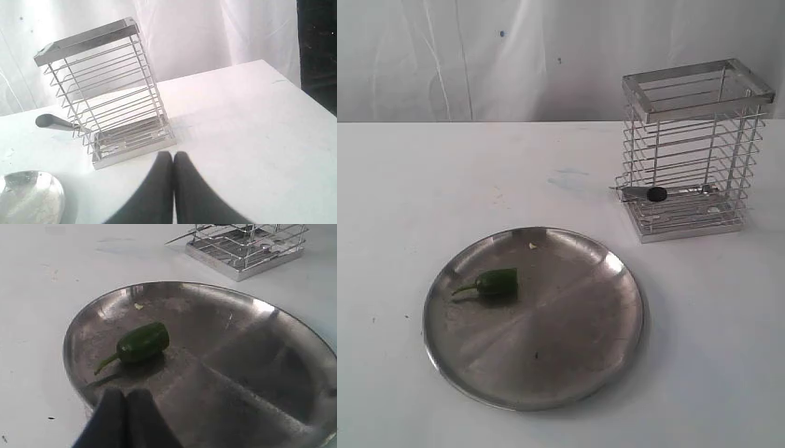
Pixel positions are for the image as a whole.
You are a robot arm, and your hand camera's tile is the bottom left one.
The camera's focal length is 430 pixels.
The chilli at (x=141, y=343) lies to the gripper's right.
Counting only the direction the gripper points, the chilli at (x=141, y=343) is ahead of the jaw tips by 25.4 cm.
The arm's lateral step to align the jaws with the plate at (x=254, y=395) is 11.2 cm right.
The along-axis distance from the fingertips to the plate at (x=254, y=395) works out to 22.0 cm.
